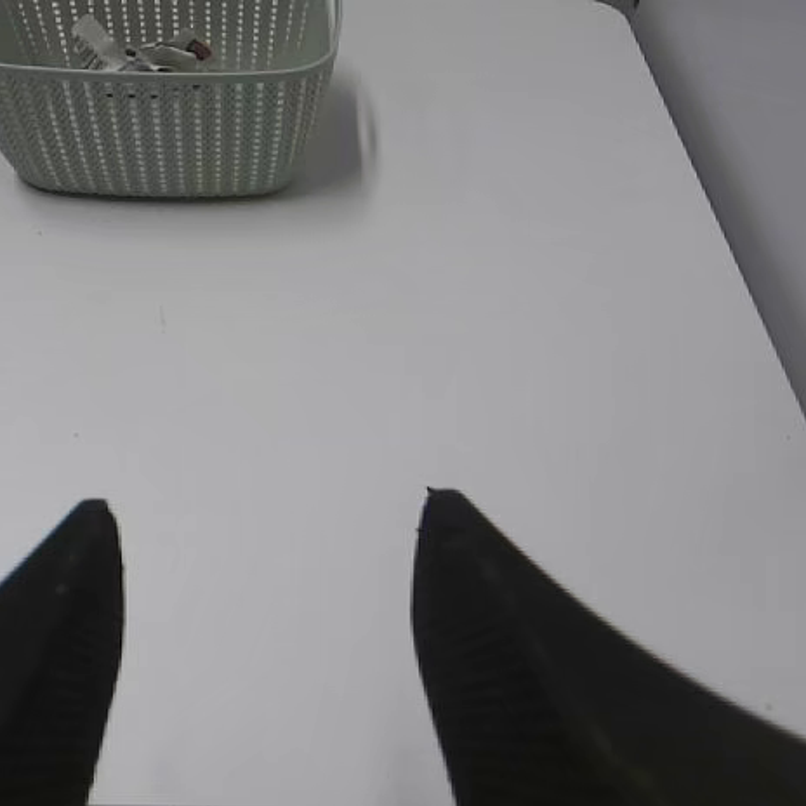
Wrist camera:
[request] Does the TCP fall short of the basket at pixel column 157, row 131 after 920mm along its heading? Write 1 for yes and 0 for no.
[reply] 0
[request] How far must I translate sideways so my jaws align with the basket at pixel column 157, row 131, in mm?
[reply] 56mm left
